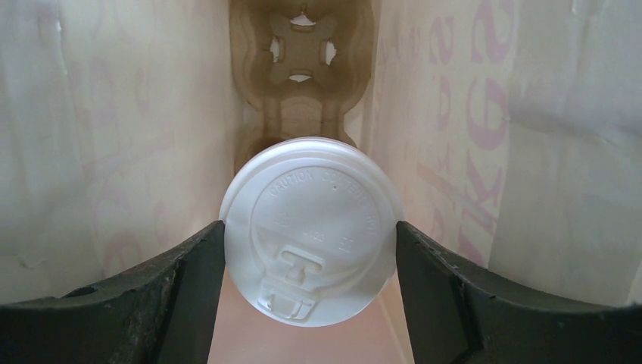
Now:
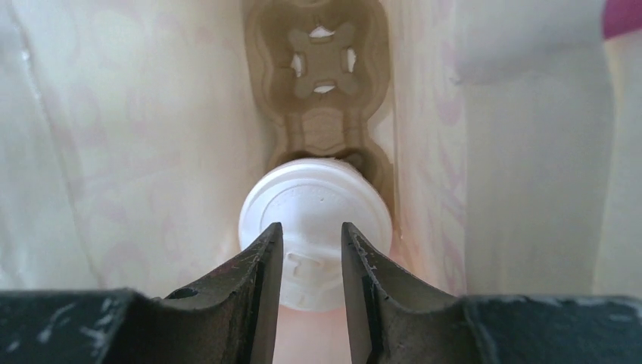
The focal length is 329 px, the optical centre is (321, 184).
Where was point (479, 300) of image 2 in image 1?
on the gripper
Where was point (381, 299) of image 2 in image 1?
on the gripper
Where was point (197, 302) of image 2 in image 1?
on the gripper
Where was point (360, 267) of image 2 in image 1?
on the gripper
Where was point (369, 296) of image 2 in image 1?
on the gripper
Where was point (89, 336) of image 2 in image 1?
on the gripper
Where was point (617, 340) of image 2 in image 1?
on the gripper
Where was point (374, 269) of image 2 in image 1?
on the gripper
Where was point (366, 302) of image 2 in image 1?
on the gripper
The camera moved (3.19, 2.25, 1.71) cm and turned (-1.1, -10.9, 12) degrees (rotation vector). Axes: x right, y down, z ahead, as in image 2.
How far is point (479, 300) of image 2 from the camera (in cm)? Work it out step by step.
In image 1: it moves with the camera, so can't triangulate
Depth by eye ≈ 3.4 cm
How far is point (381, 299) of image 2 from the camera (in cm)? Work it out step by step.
In image 1: it moves with the camera, so can't triangulate
Depth by eye ≈ 7.1 cm
